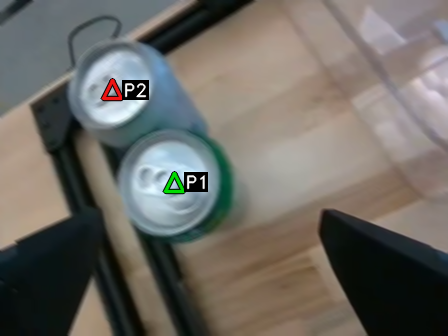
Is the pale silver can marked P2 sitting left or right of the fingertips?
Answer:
The pale silver can marked P2 is positioned to the gripper's left.
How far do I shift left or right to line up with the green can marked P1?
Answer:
The left/right displacement of the green can marked P1 relative to the tool tip is 0.6 in to the left.
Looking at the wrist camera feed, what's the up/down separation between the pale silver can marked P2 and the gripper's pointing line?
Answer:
From the hand camera's perspective, the pale silver can marked P2 is offset from the gripper centerline by 1.6 in up.
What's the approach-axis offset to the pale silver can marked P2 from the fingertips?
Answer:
In the pointing direction, the distance still to close between the jaws and the pale silver can marked P2 is 3.4 in.
